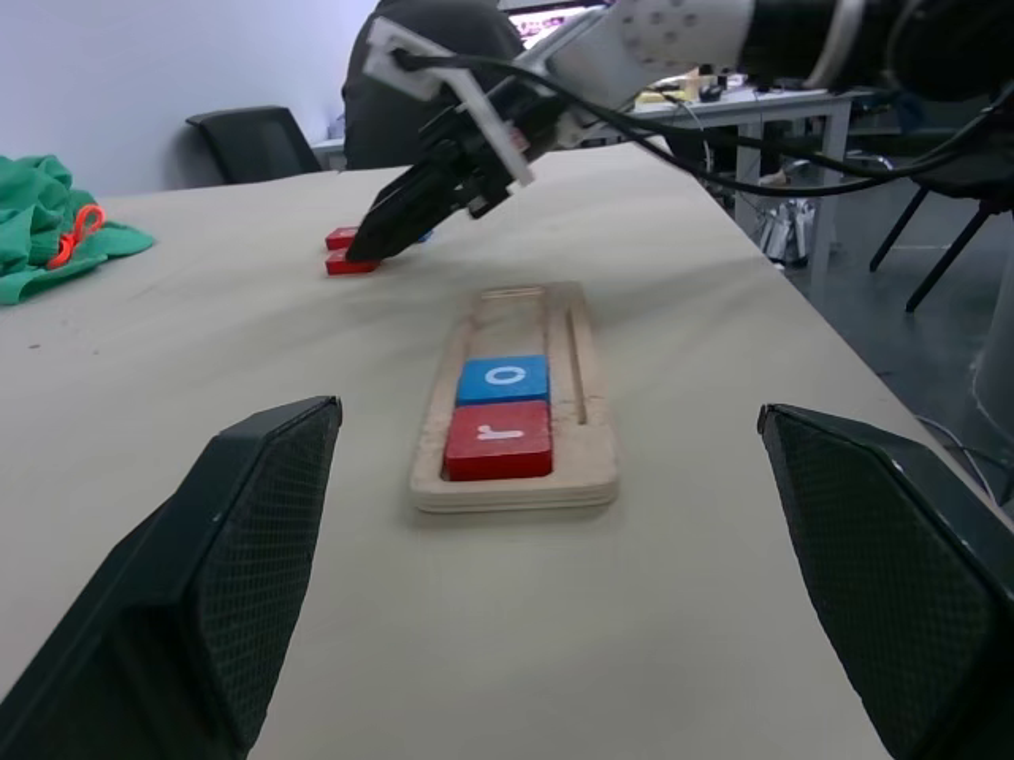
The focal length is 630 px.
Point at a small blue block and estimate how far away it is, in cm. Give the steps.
Pixel: (504, 379)
Edges: (460, 381), (547, 378)
Size in pixels = sqrt((547 - 460)^2 + (381 - 378)^2) = 87 px
Actual size ≈ 3.1 cm
Depth = focal length * actual size / size in pixels = 630 * 3.1 / 87 = 22.4 cm
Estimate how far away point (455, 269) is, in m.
0.361
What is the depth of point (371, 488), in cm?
19.0
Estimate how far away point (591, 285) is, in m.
0.318
